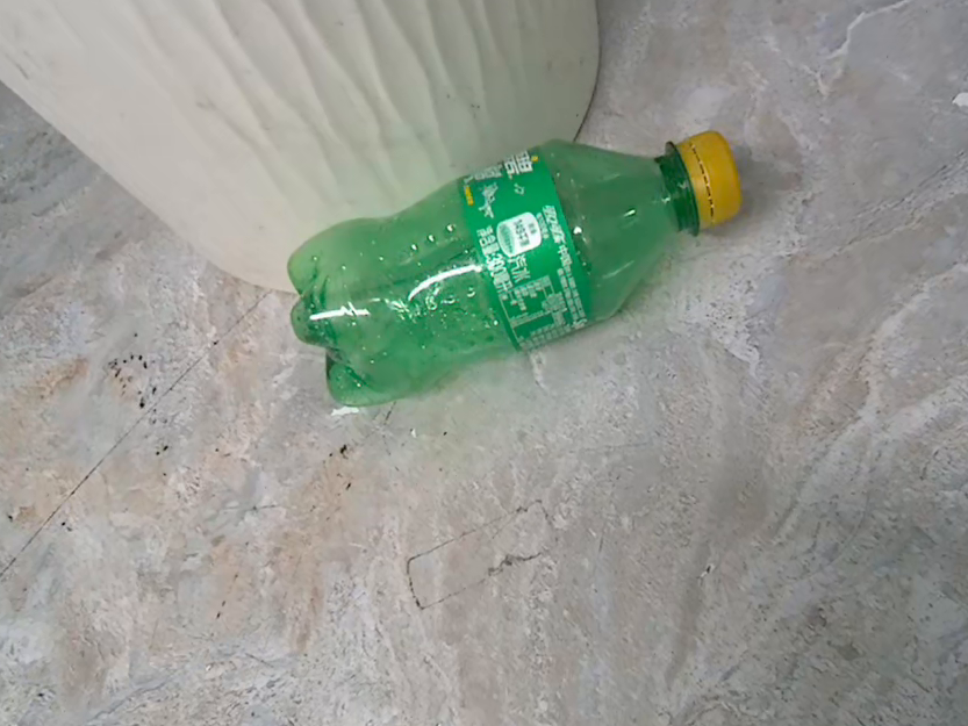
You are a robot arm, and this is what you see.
Give me a length estimate for the bottle. 6.2 in
Give me the direct distance from the bottle at x=517, y=256 to the yellow cap at x=703, y=149. 2.9 in
